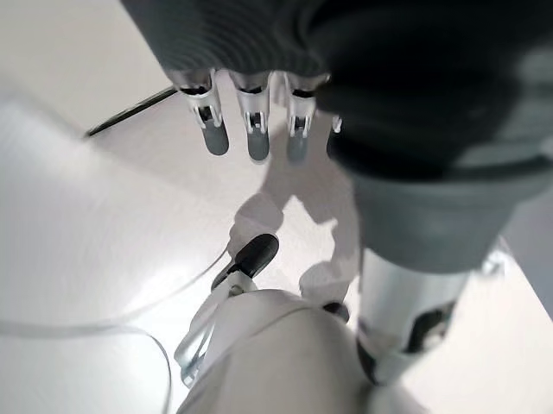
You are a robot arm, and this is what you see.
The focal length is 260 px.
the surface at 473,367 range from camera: 75.3cm
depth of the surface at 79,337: 59.8cm
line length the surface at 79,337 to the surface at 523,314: 117.3cm
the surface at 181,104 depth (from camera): 64.3cm
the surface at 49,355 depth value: 58.9cm
